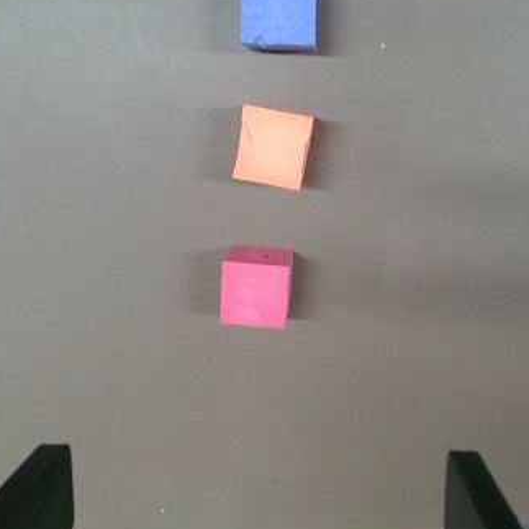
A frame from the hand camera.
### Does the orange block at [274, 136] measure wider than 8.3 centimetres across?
No.

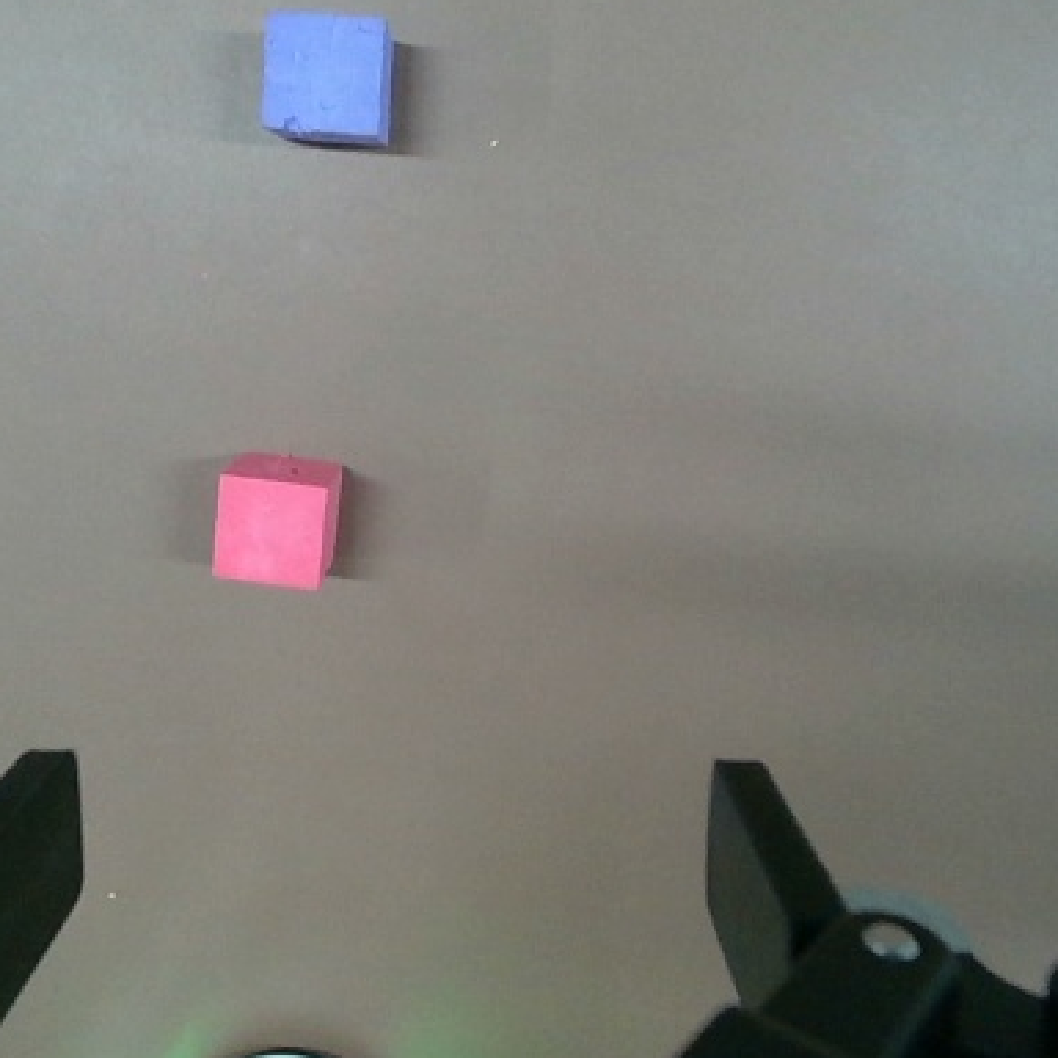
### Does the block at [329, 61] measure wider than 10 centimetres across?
No.

